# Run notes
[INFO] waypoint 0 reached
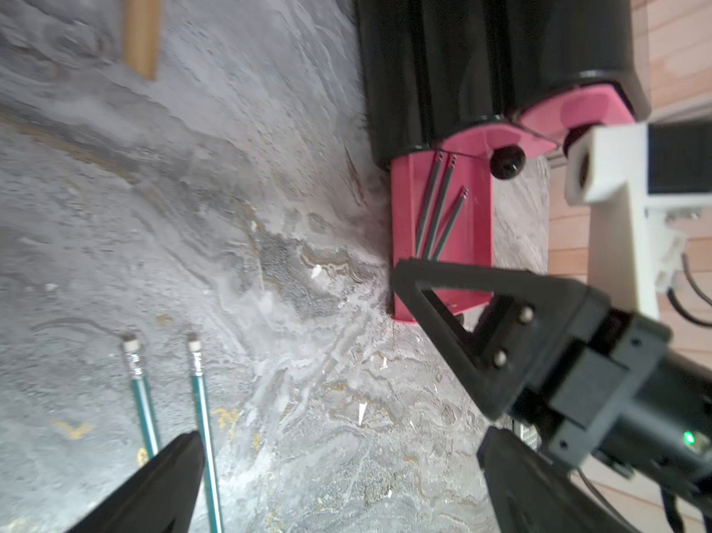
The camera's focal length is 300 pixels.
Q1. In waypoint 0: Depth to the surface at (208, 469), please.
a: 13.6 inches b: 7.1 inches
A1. b

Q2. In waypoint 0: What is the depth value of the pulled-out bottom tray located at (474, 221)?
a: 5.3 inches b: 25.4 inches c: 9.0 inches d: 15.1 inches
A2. d

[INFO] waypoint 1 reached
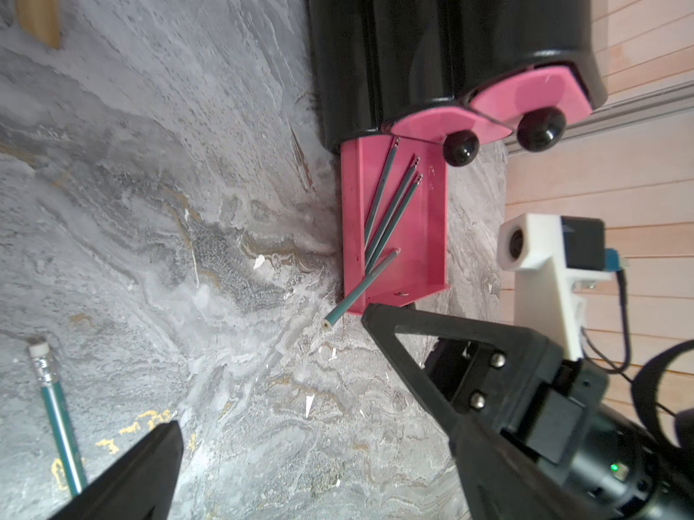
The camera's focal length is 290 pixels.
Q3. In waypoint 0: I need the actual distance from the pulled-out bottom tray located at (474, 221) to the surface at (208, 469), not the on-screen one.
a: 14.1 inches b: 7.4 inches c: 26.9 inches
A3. a

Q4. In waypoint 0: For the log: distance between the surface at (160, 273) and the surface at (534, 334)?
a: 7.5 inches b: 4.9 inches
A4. a

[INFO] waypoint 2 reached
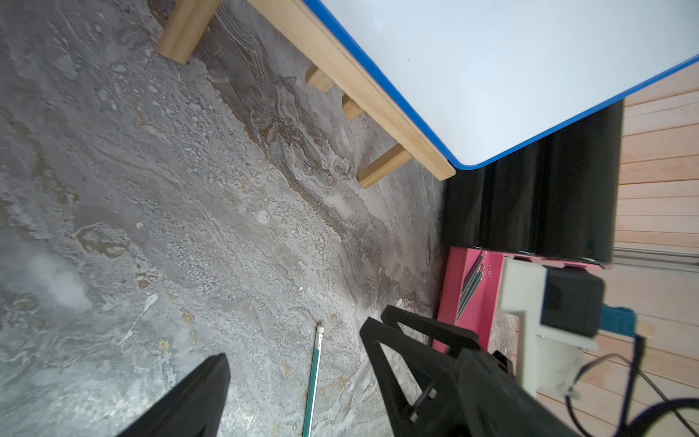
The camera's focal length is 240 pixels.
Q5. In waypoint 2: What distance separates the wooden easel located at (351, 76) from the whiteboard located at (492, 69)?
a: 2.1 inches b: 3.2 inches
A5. b

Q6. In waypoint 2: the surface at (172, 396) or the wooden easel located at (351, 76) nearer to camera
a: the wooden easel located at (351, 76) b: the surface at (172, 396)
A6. b

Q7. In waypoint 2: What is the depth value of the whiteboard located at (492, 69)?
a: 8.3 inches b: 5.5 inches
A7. b

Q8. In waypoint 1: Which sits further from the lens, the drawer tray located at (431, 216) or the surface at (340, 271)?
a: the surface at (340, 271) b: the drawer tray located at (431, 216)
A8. b

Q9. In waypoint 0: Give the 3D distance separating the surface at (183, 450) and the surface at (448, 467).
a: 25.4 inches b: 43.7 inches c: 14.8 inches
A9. c

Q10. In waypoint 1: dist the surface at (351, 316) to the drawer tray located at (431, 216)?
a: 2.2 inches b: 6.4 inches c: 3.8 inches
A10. b

